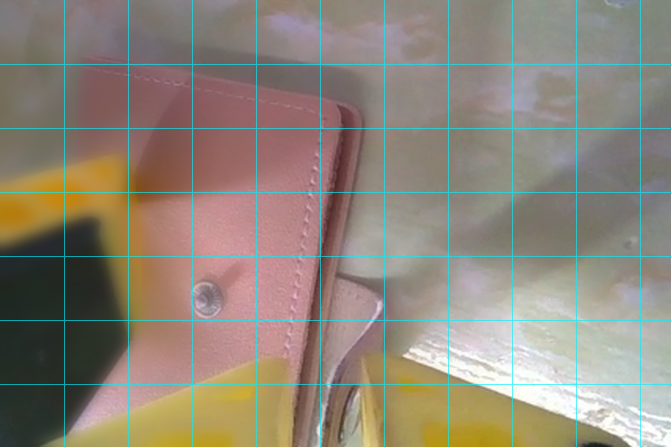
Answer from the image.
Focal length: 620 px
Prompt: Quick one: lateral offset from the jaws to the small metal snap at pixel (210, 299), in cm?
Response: left by 2.8

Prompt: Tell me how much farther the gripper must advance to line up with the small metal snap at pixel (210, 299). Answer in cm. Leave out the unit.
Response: 5.6

